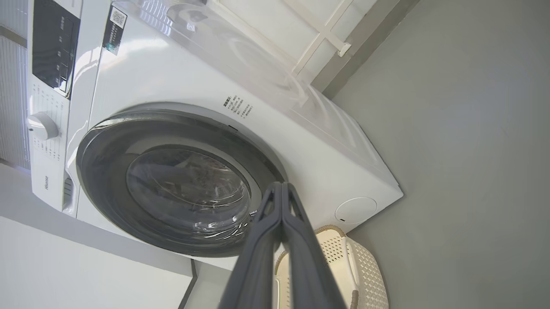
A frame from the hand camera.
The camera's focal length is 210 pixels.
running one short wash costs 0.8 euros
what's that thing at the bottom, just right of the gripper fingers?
it's a cream-coloured plastic basket with lots of little holes.

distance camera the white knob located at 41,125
Around 37.2 cm.

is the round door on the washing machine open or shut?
shut

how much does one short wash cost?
one short wash costs 0.8 euros.

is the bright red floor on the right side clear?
the floor on the right looks clear, but it's grey, not red.

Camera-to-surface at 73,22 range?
Around 28.8 cm.

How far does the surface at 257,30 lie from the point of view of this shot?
Around 97.3 cm.

